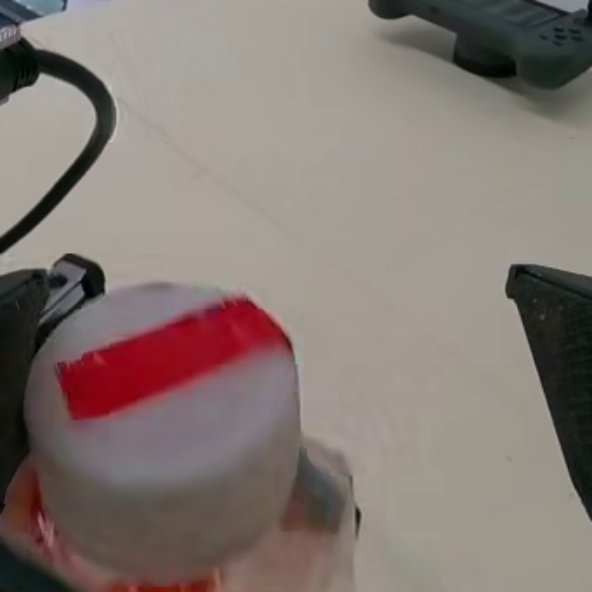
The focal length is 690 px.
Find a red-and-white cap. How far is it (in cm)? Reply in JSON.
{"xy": [164, 417], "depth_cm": 9.8}
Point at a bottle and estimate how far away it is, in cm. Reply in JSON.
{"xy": [172, 490], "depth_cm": 9.2}
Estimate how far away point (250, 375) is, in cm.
10.4
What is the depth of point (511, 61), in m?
0.56
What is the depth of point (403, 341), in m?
0.35
